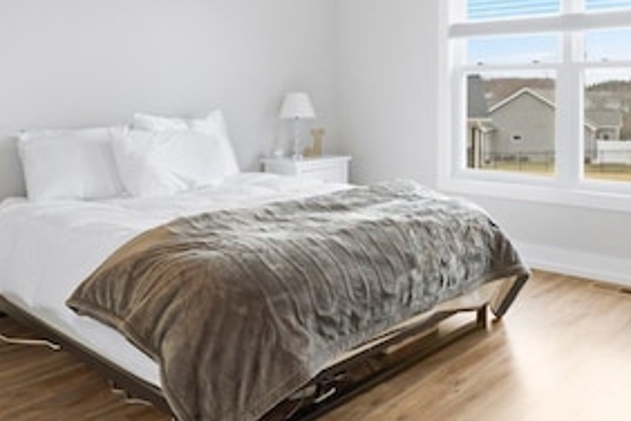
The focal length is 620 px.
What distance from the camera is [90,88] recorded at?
401 cm

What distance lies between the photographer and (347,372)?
269 centimetres

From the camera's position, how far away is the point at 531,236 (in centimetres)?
418

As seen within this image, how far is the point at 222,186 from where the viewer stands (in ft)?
12.4

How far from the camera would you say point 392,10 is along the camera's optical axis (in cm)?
478

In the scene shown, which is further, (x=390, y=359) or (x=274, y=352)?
(x=390, y=359)

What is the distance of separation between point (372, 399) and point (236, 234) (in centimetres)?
85

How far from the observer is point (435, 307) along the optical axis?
9.04ft

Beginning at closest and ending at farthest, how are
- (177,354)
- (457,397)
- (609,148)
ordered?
1. (177,354)
2. (457,397)
3. (609,148)

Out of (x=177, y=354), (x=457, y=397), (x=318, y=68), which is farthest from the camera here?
(x=318, y=68)

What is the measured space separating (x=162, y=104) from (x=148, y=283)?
232 centimetres

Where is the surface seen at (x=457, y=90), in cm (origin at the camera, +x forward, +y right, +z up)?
(456, 110, 92)

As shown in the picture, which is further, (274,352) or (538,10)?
(538,10)

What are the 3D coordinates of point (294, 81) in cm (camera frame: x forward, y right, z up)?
(501, -15, 105)

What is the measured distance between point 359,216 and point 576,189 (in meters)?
1.95

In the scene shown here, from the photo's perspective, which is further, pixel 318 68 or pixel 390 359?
pixel 318 68

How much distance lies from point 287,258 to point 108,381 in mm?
1080

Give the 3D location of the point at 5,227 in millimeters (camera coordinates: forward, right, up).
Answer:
(3325, -1411, -42)

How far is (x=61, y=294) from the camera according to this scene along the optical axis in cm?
278

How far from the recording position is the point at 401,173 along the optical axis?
4.93 m

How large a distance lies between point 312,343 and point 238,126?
9.09 ft

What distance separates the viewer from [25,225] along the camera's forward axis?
3185mm

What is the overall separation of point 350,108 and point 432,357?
2.80 meters
